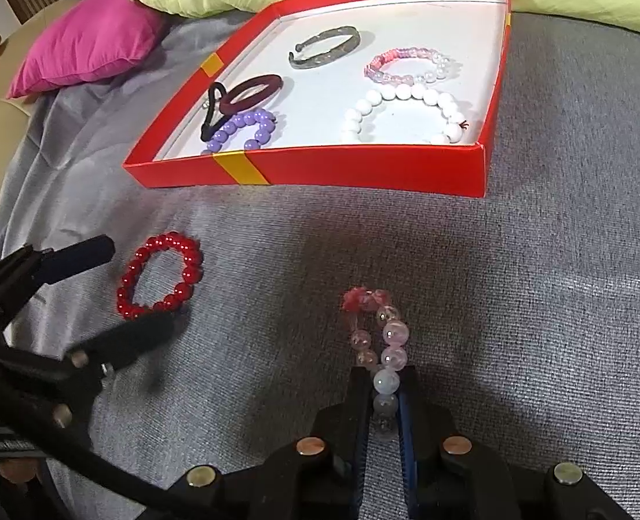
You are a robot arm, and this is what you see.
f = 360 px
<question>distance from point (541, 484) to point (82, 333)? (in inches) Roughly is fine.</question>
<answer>approx 11 inches</answer>
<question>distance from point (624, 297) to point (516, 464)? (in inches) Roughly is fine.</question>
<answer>approx 3 inches</answer>
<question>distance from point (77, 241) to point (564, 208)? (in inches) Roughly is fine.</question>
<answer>approx 14 inches</answer>
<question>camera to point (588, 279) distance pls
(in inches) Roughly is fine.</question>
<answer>About 4 inches.</answer>
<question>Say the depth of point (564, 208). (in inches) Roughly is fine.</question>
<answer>Depth: 5 inches.</answer>
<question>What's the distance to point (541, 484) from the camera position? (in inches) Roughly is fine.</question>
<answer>2 inches from the camera.</answer>
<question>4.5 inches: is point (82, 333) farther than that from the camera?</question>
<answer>yes</answer>
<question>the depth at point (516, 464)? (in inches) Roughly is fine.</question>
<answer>It's roughly 3 inches from the lens.</answer>
